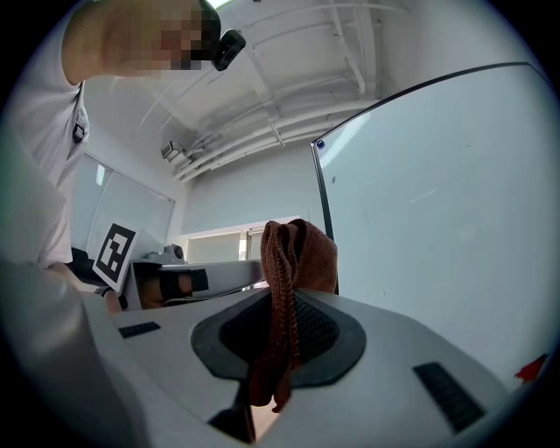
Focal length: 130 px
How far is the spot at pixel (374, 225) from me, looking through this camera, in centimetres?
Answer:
26.9
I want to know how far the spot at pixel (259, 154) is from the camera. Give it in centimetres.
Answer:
198.5
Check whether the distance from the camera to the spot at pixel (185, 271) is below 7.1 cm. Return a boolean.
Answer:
false
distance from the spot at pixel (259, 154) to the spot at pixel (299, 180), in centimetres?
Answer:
92.7
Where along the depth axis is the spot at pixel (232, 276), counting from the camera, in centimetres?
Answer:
11.6
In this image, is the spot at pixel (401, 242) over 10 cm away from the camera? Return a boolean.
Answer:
true
